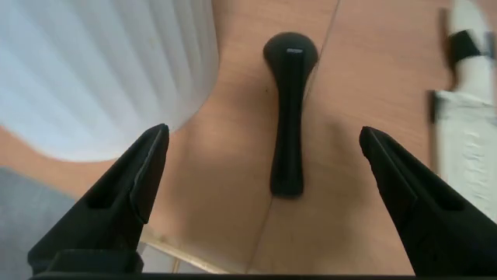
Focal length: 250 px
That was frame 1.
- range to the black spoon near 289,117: 0.169 meters
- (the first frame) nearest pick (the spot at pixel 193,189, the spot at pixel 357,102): The spot at pixel 193,189
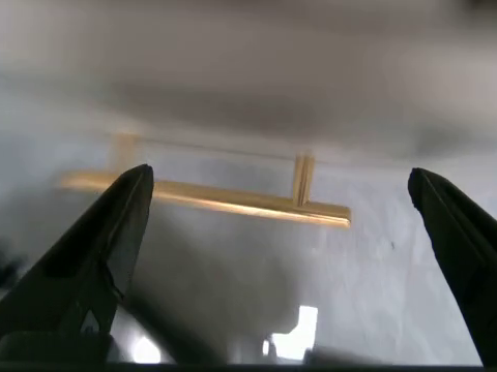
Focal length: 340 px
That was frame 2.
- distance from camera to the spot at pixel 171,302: 0.587 meters
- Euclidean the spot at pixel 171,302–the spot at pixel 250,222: 0.195 meters
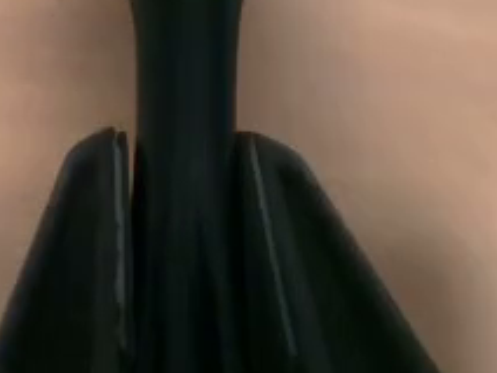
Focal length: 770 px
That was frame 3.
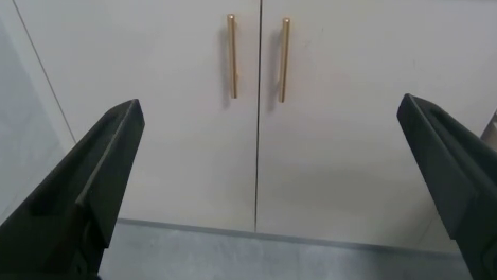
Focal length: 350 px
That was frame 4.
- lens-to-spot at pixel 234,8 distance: 0.479 meters
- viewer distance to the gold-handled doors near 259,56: 0.531 meters
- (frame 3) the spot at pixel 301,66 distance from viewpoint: 0.164 meters
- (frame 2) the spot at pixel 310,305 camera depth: 0.571 meters
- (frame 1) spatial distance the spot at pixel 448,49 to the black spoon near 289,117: 0.181 meters
